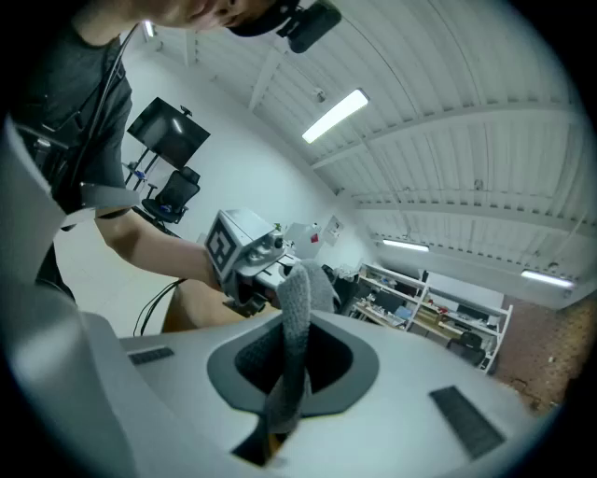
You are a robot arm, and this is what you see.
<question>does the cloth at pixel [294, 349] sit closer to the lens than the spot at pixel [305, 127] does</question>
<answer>Yes.</answer>
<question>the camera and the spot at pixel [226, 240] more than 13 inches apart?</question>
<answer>No.</answer>
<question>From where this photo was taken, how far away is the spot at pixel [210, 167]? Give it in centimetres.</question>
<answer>Roughly 209.9 centimetres.</answer>
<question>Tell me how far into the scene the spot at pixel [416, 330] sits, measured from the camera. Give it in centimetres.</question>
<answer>About 228.1 centimetres.</answer>
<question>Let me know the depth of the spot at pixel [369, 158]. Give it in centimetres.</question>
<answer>Looks like 219.5 centimetres.</answer>
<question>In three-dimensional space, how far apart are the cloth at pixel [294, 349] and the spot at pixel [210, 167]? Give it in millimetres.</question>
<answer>2861 millimetres</answer>
